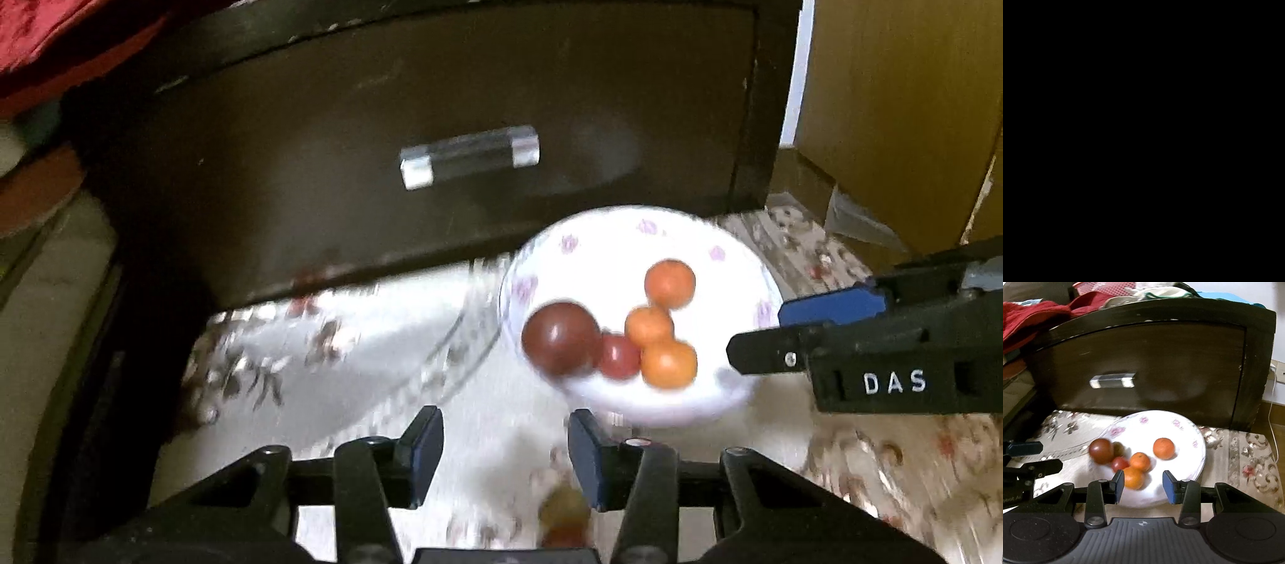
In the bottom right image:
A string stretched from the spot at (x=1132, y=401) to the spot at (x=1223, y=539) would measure 0.301 m.
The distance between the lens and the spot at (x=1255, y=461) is 0.211 m.
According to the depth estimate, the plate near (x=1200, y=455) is 0.212 m from the camera.
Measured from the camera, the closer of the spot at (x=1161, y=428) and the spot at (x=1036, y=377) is the spot at (x=1161, y=428).
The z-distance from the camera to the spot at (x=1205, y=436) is 0.268 m.
